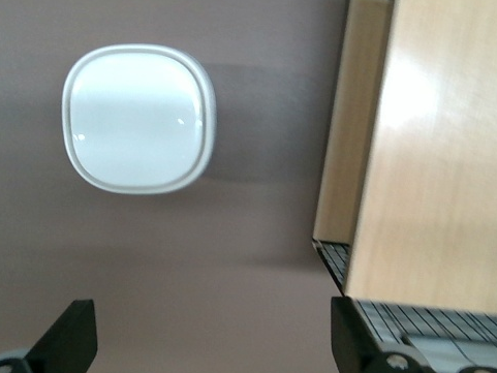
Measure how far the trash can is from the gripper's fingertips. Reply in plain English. Approximately 22.2 centimetres.
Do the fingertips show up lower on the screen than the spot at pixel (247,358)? No.
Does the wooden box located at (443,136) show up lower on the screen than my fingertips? No.
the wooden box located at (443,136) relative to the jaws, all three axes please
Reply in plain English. I'd say 17.3 centimetres to the right, 4.8 centimetres up and 17.6 centimetres forward.
